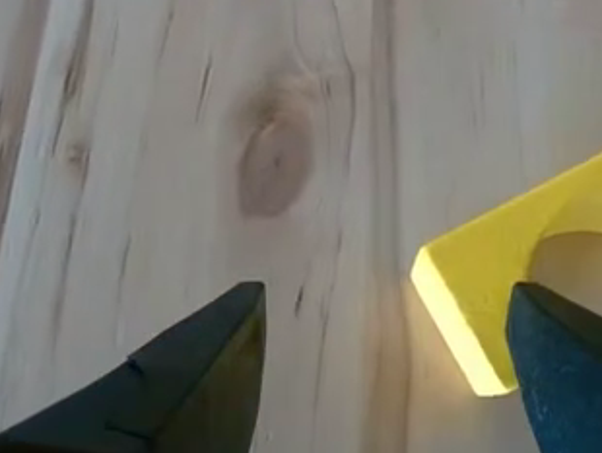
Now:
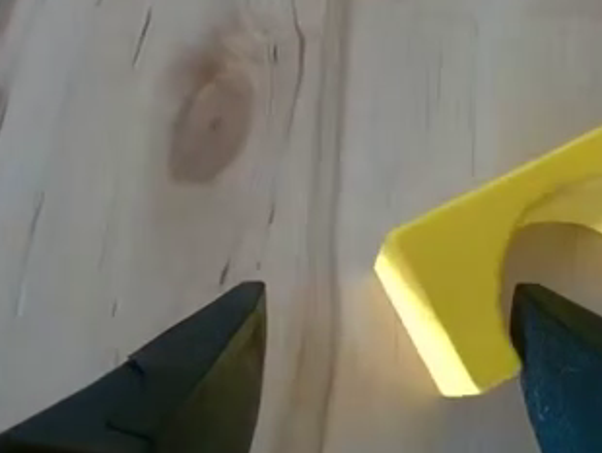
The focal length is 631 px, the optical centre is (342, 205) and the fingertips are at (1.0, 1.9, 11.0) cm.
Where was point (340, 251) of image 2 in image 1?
[402, 271]
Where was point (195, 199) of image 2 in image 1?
[266, 232]
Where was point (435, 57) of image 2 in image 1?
[478, 81]
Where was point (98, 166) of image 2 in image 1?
[175, 208]
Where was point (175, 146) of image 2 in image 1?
[243, 184]
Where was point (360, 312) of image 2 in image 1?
[416, 323]
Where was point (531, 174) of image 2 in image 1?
[554, 188]
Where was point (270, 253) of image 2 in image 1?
[340, 277]
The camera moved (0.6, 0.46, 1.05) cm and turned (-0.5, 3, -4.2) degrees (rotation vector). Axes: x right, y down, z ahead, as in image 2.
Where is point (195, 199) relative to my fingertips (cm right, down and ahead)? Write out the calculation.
In image 1: (266, 232)
Lens distortion: small
Corrected for the turn = (266, 232) rotated by (0.5, -3, 4.2) degrees = (231, 220)
Parallax in x = 231 − 195 = 36 px
Pixels from centre = 231 − 342 = -111 px
Depth = (focal length × move right − pixels from centre × move ahead) / parallax = (631 × 0.6 − (-111) × 1.05) / 36 = (378.6 − (-116.55)) / 36 = 495.15 / 36 = 13.8 cm
Right of the camera = (x − centre x) × depth / focal length = (195 − 342) × 13.8 / 631 = -3.2 cm
Down from the camera = (y − centre y) × depth / focal length = (199 − 205) × 13.8 / 631 = -0.1 cm
From the fingertips = (right, down, depth) − fingertips = (-3.2, -0.1, 13.8) − (1.0, 1.9, 11.0) = (-4.2, -2.0, 2.8) cm
Would the fingertips close on that exact spot? no
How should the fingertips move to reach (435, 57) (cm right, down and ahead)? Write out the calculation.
In image 1: (478, 81)
Lens distortion: small
Corrected for the turn = (478, 81) rotated by (0.5, -3, 4.2) degrees = (453, 86)
Parallax in y = 86 − 57 = 29 px
Pixels from centre = 86 − 205 = -119 px
Depth = (focal length × move down − pixels from centre × move ahead) / parallax = (631 × 0.46 − (-119) × 1.05) / 29 = (290.26 − (-124.95)) / 29 = 415.21 / 29 = 14.3 cm
Right of the camera = (x − centre x) × depth / focal length = (435 − 342) × 14.3 / 631 = 2.1 cm
Down from the camera = (y − centre y) × depth / focal length = (57 − 205) × 14.3 / 631 = -3.4 cm
From the fingertips = (right, down, depth) − fingertips = (2.1, -3.4, 14.3) − (1.0, 1.9, 11.0) = (1.1, -5.3, 3.3) cm
Would the fingertips close on that exact spot? no
